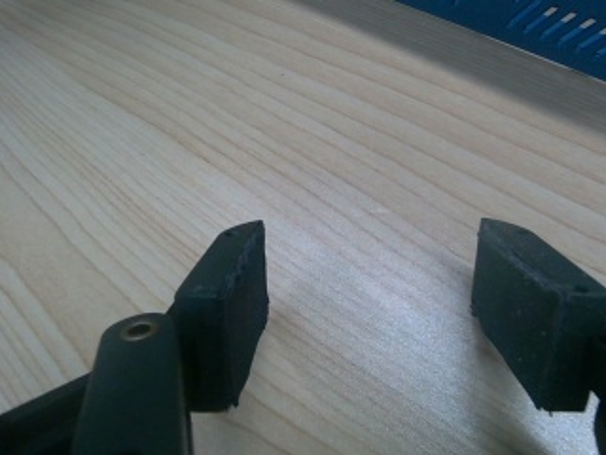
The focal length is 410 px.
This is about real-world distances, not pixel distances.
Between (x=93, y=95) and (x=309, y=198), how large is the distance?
0.366 feet

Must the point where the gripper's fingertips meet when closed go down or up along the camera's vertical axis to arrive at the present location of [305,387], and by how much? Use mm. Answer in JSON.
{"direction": "down", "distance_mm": 33}

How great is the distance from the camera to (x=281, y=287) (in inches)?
4.65

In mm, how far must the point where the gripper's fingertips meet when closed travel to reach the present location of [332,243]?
14

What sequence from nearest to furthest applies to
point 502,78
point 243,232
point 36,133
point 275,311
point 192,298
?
point 192,298, point 243,232, point 275,311, point 502,78, point 36,133

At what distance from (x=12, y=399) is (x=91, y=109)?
0.369 feet

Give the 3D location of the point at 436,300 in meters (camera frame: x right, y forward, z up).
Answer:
(0.036, 0.108, -0.020)

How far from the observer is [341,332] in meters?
0.108

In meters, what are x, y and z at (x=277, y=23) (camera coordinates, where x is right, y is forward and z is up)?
(-0.011, 0.186, 0.092)

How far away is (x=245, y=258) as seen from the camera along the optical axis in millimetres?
80

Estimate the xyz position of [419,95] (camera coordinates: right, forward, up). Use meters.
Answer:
(0.043, 0.148, 0.048)

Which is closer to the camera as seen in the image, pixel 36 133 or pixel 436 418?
pixel 436 418

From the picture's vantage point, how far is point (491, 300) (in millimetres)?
82

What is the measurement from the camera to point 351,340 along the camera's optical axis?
0.106 m

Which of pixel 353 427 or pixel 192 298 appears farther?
pixel 353 427

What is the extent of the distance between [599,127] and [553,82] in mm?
24

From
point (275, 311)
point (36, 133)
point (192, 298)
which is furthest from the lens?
point (36, 133)

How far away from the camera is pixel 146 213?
0.462 ft

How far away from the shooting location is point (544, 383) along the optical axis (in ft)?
0.218

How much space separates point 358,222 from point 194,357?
69 mm

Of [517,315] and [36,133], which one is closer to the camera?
[517,315]

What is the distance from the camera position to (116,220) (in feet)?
0.465

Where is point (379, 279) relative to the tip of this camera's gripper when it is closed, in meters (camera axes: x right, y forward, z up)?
(0.003, 0.002, -0.008)

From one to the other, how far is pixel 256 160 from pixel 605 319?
0.112 m

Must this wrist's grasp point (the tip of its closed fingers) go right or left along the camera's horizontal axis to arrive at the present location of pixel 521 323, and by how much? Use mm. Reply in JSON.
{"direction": "right", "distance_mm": 22}

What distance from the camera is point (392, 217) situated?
0.404 ft

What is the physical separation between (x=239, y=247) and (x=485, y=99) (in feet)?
0.357
